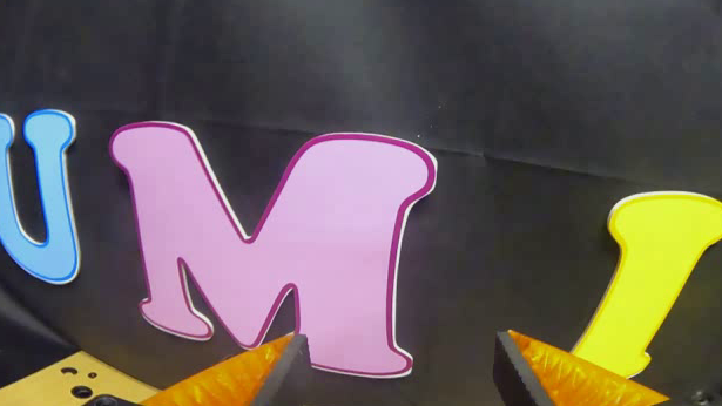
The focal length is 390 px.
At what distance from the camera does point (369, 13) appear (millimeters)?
277 mm from the camera.
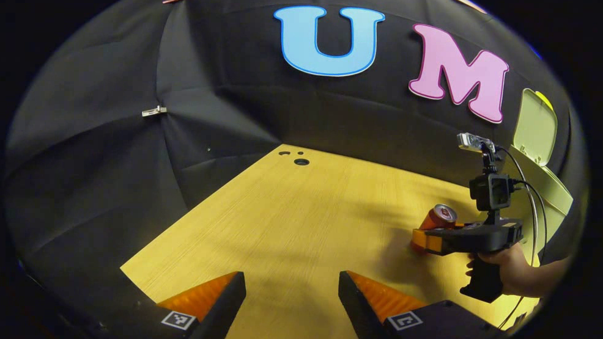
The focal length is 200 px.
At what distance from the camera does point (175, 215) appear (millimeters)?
651 mm from the camera.
